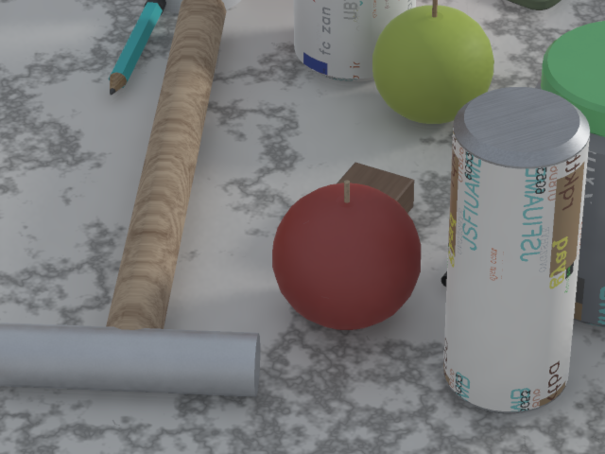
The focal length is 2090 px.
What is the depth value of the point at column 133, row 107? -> Approx. 1.061m.
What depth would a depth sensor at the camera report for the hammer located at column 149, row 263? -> Approx. 0.919m.
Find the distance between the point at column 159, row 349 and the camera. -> Approx. 0.873m.
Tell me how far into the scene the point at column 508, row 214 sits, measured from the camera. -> Approx. 0.808m.
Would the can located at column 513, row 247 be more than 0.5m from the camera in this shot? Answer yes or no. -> Yes.
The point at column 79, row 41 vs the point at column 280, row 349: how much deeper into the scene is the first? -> Approx. 0.202m.
